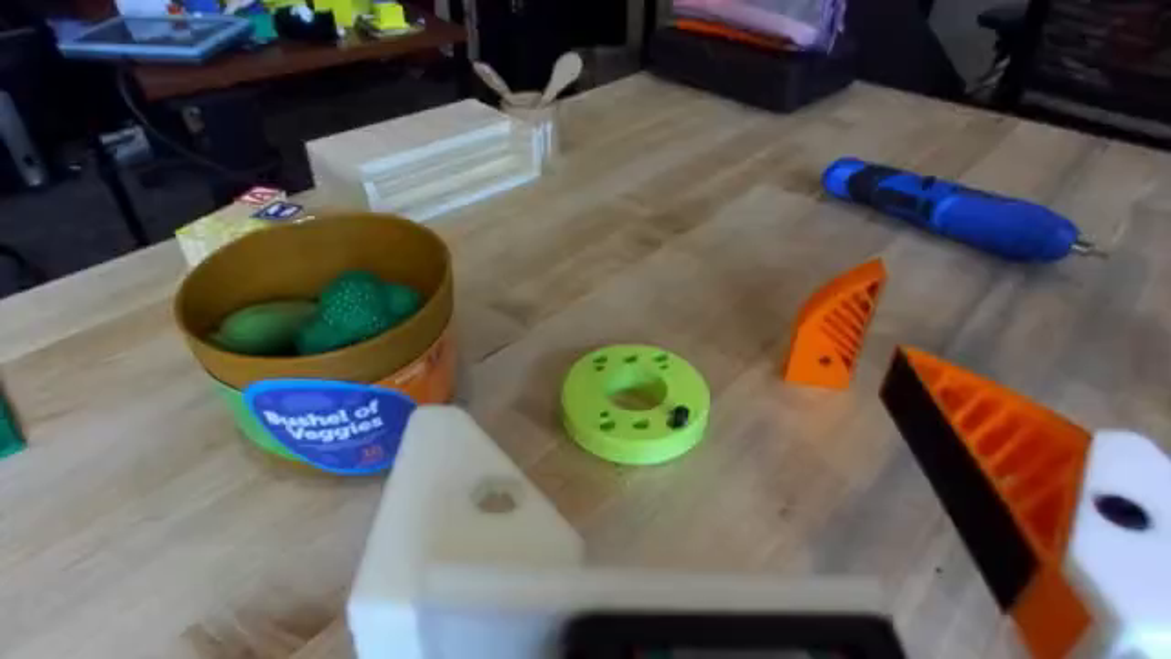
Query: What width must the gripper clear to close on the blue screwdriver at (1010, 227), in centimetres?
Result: approx. 4.3 cm
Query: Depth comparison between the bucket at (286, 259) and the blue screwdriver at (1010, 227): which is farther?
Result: the blue screwdriver
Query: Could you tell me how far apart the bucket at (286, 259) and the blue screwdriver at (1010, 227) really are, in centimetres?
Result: approx. 53.7 cm
